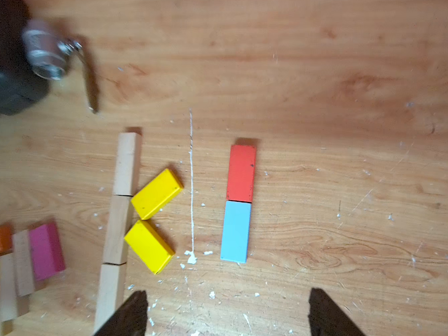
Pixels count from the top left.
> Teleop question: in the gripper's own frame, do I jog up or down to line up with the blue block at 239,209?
Move the gripper down.
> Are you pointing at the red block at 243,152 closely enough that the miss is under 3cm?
yes
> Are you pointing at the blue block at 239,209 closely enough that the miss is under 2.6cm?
no
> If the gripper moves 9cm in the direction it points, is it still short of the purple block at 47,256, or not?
yes
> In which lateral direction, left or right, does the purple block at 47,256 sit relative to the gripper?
Left.
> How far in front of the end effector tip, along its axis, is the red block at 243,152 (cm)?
That'd be 18.3cm.
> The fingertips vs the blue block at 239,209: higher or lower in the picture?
In the picture, the fingertips appear lower than the blue block at 239,209.
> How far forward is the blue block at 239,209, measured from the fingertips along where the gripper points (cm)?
14.8cm along the approach axis.
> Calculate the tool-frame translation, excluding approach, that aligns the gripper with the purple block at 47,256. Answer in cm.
Go 23.4cm to the left and 12.9cm down.
